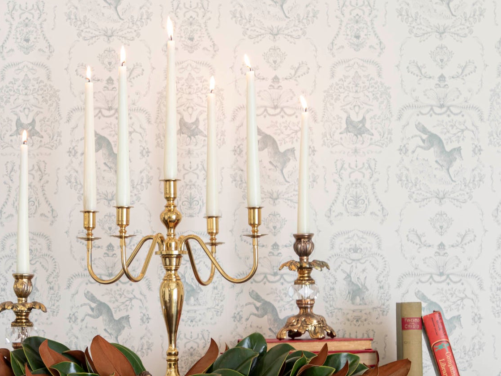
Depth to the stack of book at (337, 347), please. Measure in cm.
About 146 centimetres.
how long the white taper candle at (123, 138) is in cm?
Roughly 28 centimetres.
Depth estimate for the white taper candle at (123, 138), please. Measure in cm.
The depth is 148 centimetres.
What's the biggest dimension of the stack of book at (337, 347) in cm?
Maybe 20 centimetres.
